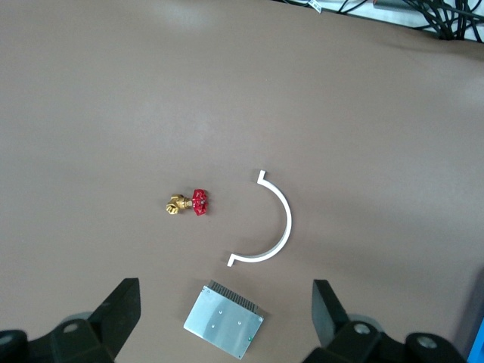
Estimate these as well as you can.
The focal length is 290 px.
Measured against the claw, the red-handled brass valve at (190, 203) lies left.
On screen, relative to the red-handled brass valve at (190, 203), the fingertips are lower.
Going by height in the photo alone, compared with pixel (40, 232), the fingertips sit lower.
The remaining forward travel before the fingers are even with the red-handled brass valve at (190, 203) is 0.410 metres.
